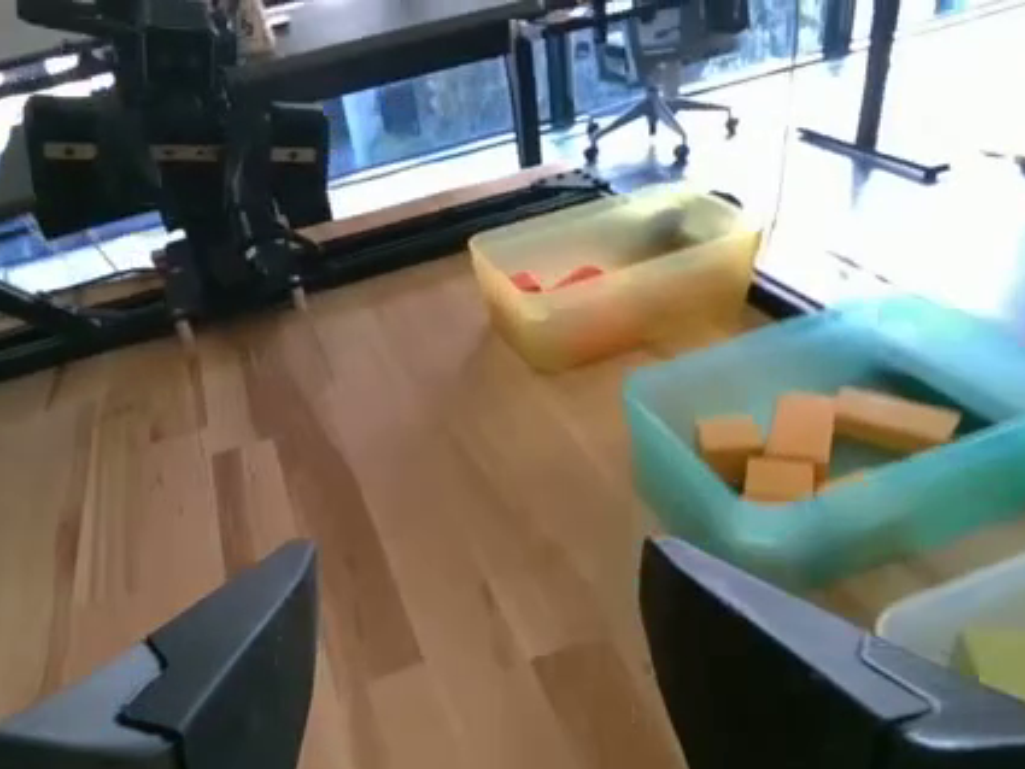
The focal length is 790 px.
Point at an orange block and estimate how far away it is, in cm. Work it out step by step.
Pixel: (777, 480)
Edges: (746, 480), (813, 480)
Span in pixels = 813 - 746 = 67 px
Real span ≈ 3.1 cm
Depth = focal length × real span / span in pixels = 790 × 3.1 / 67 = 36.6 cm
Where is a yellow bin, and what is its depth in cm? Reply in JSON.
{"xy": [584, 326], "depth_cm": 53.6}
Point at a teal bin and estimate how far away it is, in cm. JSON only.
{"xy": [908, 348], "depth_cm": 44.7}
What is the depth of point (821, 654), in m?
0.07
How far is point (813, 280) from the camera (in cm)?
57.5
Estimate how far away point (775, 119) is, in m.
3.54
